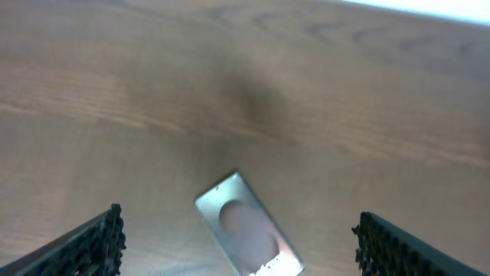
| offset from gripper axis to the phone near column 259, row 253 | Right 1.7 centimetres, down 21.4 centimetres |
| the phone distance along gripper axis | 16.2 centimetres |
